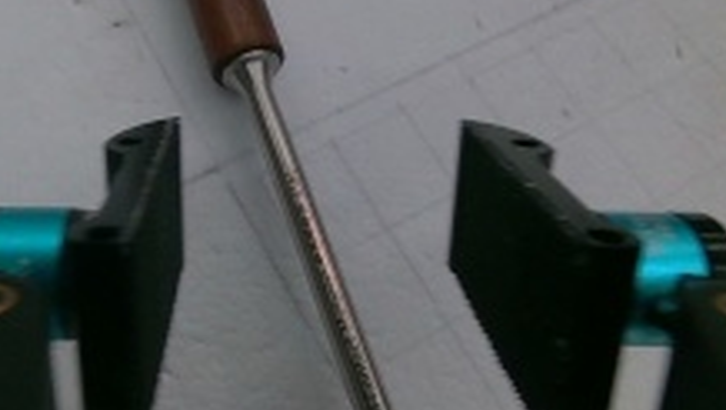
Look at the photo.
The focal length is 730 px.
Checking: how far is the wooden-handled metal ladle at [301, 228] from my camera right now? Looks like 15.3 centimetres.
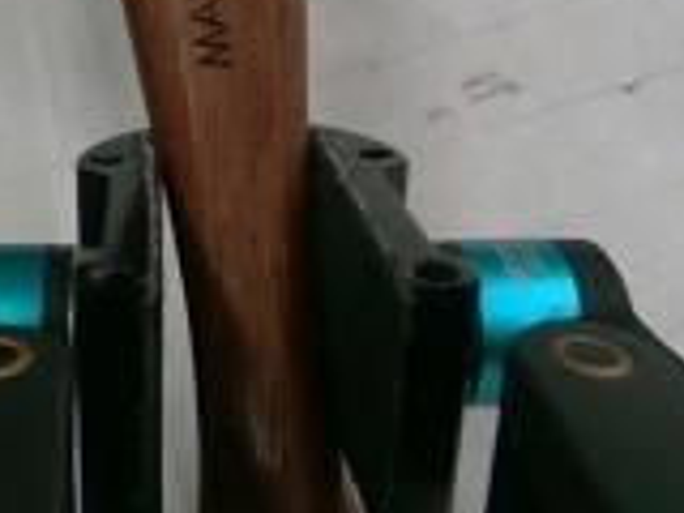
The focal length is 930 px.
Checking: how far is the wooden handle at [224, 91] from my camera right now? Looks like 9.2 centimetres.
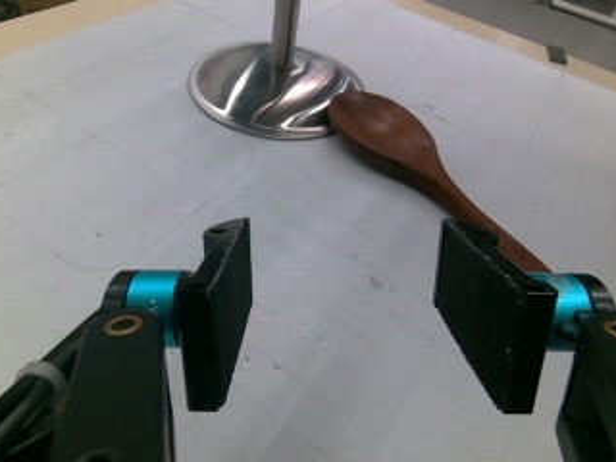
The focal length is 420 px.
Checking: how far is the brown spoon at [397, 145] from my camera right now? Looks like 30.1 centimetres.
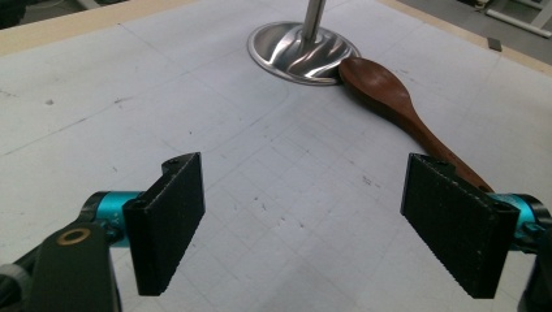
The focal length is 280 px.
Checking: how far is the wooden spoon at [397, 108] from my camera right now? Looks like 29.1 centimetres.
